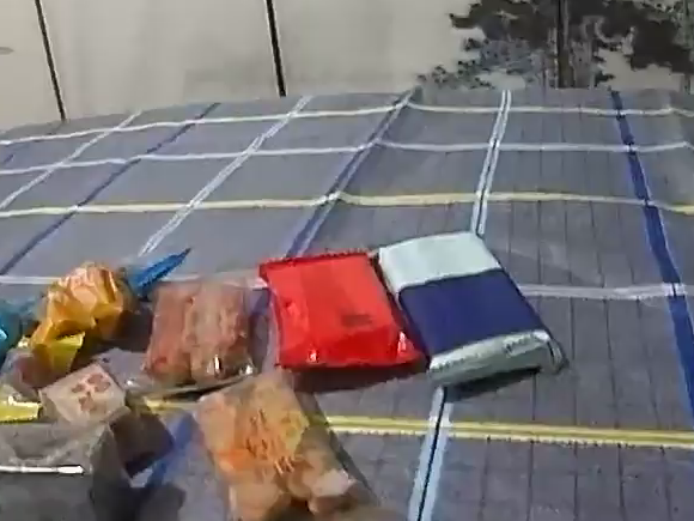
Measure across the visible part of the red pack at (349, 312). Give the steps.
Physical size ≈ 5.5 cm
Endpoints: (275, 321), (395, 307)
Size in the image = √((395 − 275)² + (321 − 307)²) = 121 px
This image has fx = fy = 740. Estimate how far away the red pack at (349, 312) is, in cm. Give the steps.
Distance = focal length × physical size ÷ size in the image = 740 × 5.5 ÷ 121 = 33.6 cm
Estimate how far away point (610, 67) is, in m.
1.137
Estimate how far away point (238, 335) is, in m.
0.325
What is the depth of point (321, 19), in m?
1.193
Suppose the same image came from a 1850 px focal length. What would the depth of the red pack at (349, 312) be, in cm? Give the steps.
Distance = focal length × physical size ÷ size in the image = 1850 × 5.5 ÷ 121 = 84.1 cm
